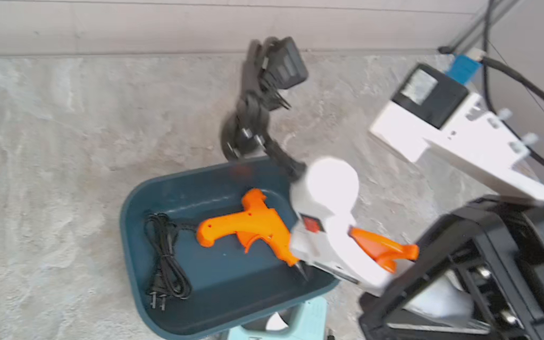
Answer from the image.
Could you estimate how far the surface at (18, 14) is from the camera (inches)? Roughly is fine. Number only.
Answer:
18
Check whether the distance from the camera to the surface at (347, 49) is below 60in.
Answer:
yes
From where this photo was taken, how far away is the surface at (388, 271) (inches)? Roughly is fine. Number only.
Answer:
9
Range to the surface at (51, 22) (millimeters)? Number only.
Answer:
475
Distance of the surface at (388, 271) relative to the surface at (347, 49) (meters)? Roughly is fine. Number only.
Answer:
0.55
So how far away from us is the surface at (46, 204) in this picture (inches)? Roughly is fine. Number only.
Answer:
15
